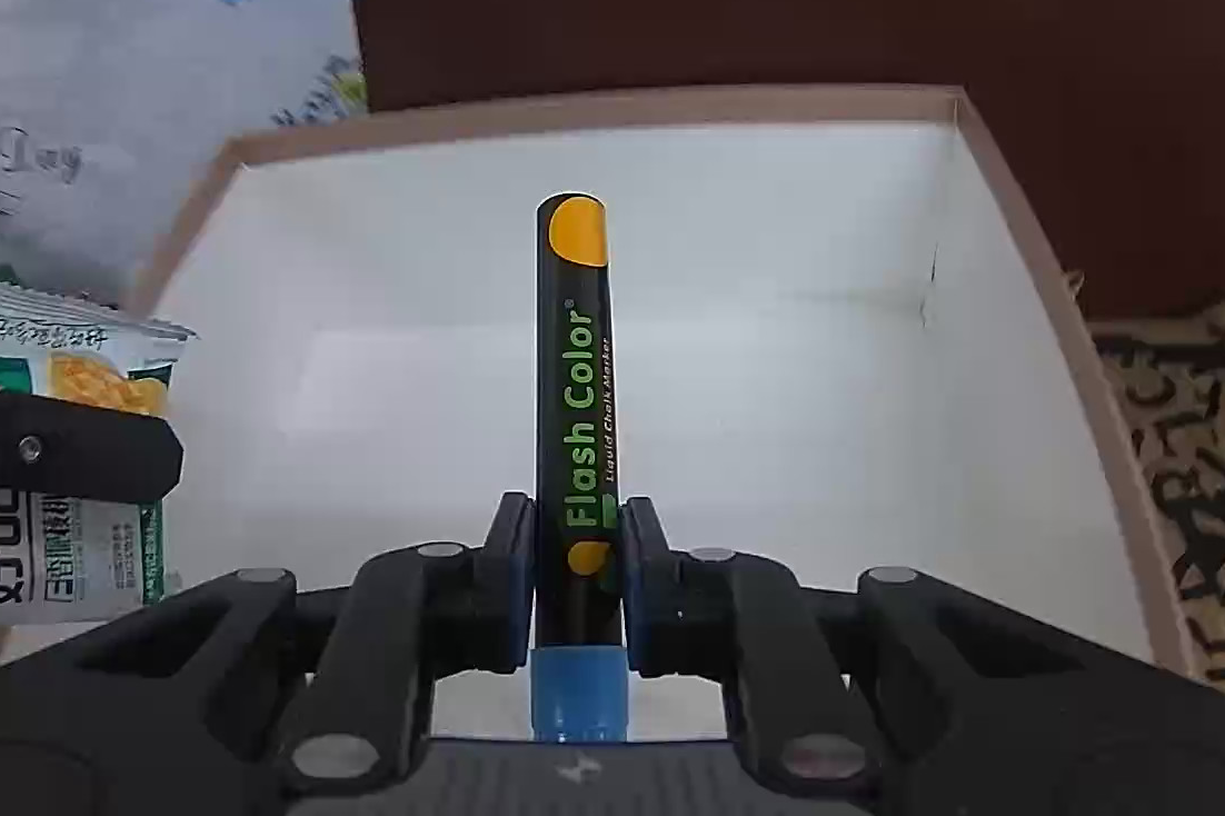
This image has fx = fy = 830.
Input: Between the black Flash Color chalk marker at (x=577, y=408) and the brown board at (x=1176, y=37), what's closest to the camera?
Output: The black Flash Color chalk marker.
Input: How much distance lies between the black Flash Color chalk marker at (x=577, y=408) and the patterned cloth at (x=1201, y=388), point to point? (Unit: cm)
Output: About 33.7 cm.
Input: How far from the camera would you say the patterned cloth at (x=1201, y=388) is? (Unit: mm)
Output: About 308 mm.
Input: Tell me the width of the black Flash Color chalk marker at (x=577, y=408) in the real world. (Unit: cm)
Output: About 1.3 cm.
